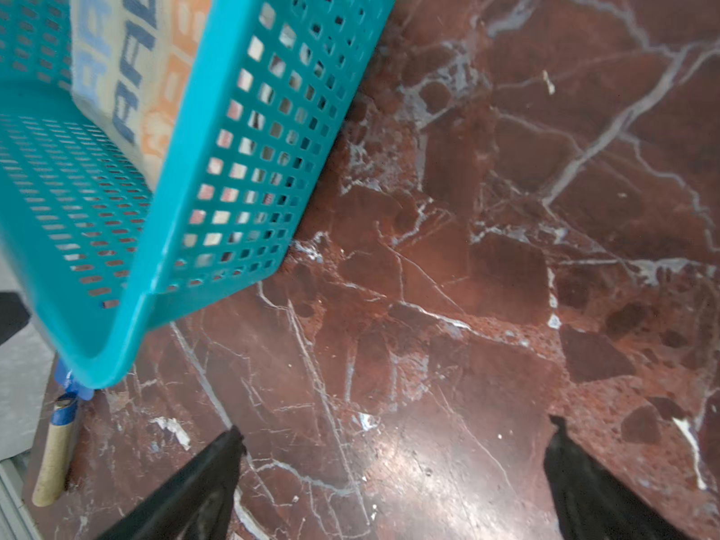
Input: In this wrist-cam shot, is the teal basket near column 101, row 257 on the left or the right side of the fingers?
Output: Left
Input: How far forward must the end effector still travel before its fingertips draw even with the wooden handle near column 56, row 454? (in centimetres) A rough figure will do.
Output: 14 centimetres
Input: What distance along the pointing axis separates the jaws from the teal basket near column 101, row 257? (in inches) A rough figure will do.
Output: 4 inches
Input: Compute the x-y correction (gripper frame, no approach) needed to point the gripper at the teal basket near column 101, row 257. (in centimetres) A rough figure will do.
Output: Left by 15 centimetres; up by 2 centimetres
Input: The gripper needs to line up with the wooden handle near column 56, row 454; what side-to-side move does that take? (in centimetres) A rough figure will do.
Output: Left by 34 centimetres
